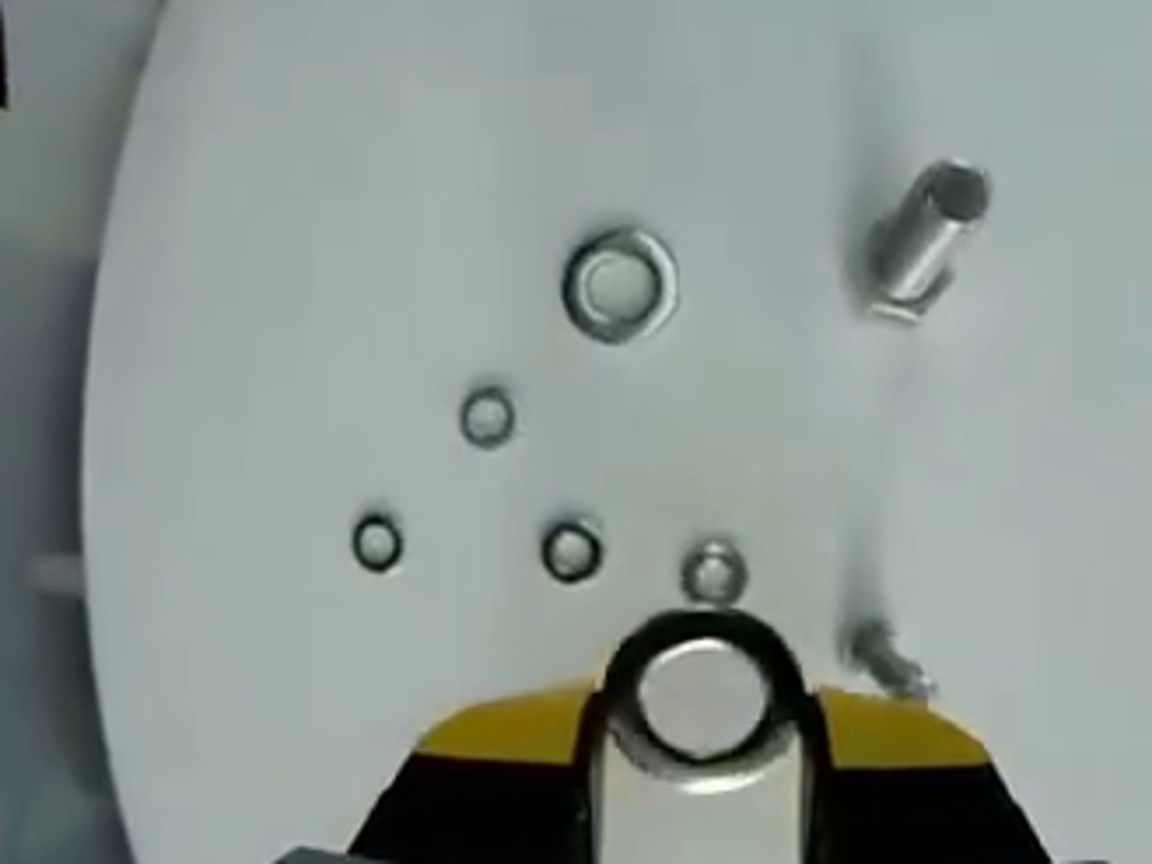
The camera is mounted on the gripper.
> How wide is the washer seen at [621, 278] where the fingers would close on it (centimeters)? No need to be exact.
~3 centimetres
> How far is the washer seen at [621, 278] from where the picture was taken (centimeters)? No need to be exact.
~23 centimetres
